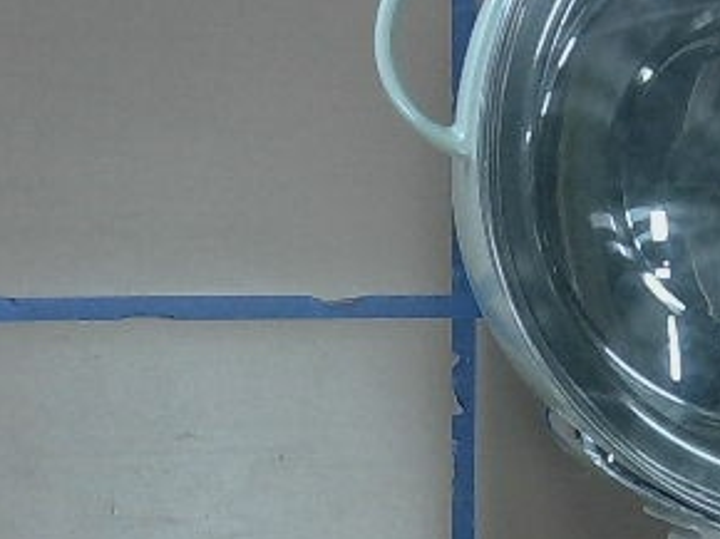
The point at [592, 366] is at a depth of 359 millimetres.
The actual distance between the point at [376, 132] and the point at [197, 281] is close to 97 millimetres.
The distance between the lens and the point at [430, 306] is 489 millimetres.
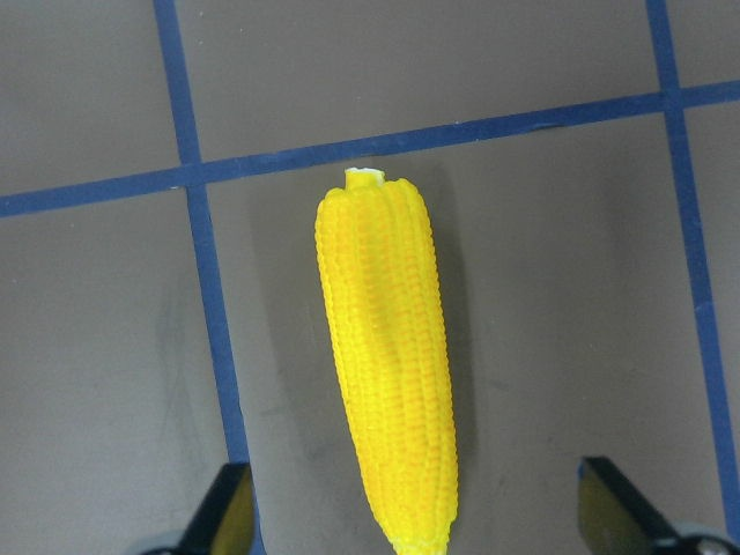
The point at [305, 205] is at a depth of 257 millimetres.
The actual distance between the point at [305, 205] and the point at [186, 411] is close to 115 millimetres.
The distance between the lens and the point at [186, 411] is 259 millimetres.
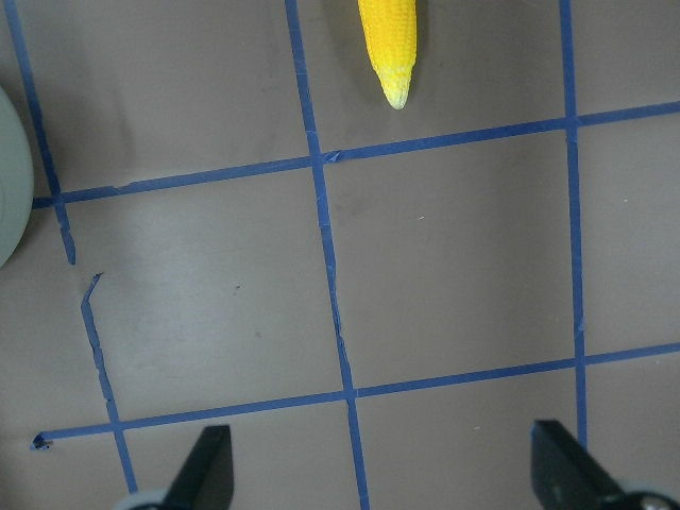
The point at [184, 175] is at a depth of 458 millimetres.
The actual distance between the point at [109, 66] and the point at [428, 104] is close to 286 millimetres.
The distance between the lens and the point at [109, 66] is 436 millimetres.
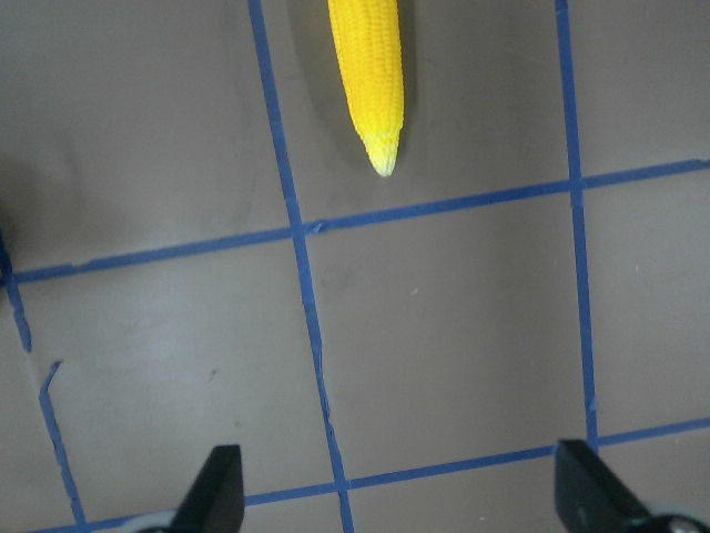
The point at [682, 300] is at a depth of 458 millimetres.
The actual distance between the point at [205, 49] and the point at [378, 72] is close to 140 millimetres.
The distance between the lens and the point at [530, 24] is 405 millimetres.
